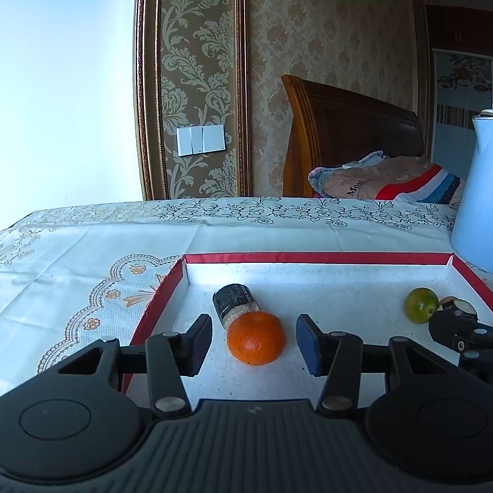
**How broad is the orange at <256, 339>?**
1.6 inches

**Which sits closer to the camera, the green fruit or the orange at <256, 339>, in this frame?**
the orange

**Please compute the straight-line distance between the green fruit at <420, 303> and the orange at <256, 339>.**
5.9 inches

